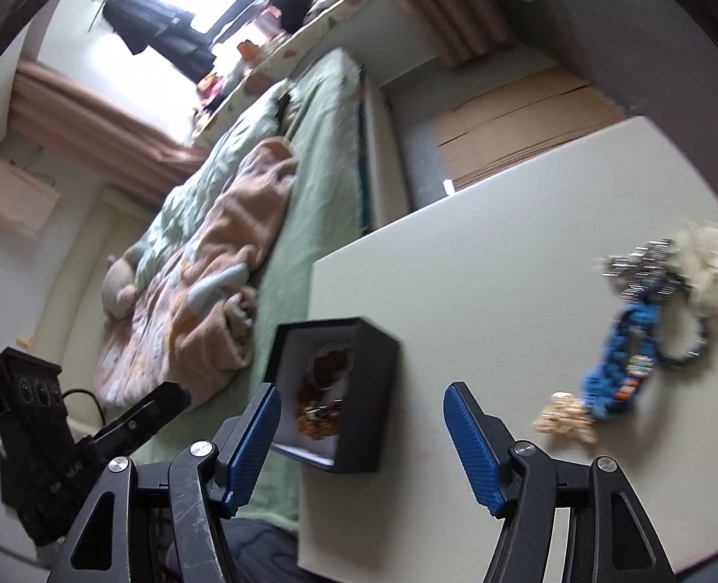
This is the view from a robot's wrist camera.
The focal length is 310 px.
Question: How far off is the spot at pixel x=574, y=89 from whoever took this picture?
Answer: Around 71.9cm.

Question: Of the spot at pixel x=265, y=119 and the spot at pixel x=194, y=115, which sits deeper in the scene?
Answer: The spot at pixel x=194, y=115.

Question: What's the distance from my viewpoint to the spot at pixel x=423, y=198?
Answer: Around 98.9cm.

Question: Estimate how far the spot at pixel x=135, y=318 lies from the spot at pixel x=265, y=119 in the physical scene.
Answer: Around 102.0cm.

